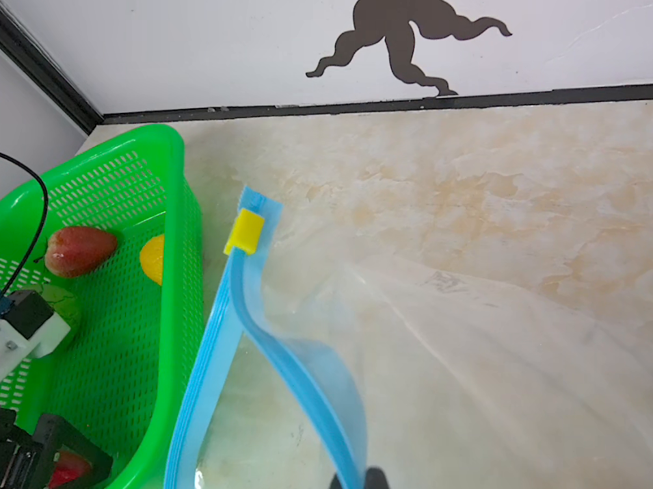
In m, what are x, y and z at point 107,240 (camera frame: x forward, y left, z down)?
(0.543, 0.258, -0.005)

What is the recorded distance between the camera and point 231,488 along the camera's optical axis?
0.35 m

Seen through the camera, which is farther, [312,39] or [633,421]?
[312,39]

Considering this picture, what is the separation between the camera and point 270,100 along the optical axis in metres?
0.64

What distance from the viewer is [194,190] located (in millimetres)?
576

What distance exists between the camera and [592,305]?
31.6cm

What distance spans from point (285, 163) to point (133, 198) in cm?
18.6

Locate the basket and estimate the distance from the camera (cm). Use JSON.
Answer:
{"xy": [130, 347], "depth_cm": 46.4}

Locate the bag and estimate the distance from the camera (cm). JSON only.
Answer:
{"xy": [529, 413], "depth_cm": 29.5}

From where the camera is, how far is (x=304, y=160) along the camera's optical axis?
0.53m

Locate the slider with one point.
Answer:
(243, 232)

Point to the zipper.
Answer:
[197, 388]

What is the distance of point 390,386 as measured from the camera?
34.3 cm

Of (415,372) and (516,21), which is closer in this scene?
(415,372)

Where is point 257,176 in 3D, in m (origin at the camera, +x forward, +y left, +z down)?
(0.541, 0.082, -0.078)

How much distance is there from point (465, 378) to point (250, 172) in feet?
1.16

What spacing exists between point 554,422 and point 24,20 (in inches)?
33.19

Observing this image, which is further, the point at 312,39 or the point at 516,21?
the point at 312,39

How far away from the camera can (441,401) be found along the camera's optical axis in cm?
32.2

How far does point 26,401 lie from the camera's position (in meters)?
0.45

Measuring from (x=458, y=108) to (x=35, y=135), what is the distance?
68.4cm
